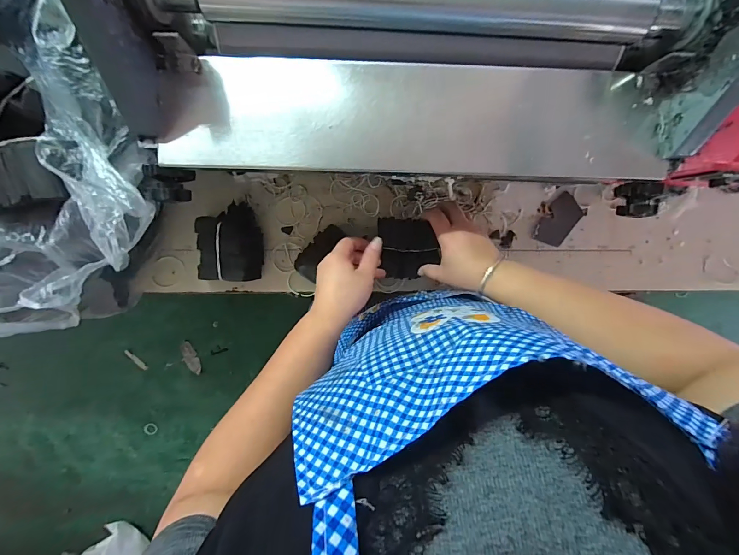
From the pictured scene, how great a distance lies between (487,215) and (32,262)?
0.576 meters

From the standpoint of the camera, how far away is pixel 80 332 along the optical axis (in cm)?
122.5

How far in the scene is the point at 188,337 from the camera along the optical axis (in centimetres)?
124.5

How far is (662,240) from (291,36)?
2.019ft

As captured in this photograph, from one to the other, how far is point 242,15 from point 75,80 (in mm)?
156

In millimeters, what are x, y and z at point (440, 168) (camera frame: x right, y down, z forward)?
(123, -188, 589)

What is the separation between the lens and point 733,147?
329 mm

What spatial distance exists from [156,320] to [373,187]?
1.103 m

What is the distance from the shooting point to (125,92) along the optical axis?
282 mm

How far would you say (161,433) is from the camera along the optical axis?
1.259 m

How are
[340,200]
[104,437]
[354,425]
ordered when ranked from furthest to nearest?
[104,437], [340,200], [354,425]

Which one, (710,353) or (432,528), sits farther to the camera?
(710,353)

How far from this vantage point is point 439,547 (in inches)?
5.96

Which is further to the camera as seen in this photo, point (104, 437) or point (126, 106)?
point (104, 437)

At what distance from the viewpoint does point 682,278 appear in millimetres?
553

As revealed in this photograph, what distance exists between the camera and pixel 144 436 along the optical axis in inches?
50.21

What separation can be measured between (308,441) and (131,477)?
155.2 cm

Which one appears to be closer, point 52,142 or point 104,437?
point 52,142

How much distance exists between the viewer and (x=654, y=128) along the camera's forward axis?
0.346m

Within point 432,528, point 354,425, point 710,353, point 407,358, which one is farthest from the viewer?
point 710,353

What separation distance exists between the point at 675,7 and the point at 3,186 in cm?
61.2

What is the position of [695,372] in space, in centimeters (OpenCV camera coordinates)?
(26.2, 7.6, 27.4)

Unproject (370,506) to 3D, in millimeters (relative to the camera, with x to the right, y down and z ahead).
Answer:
(1, 108, 161)
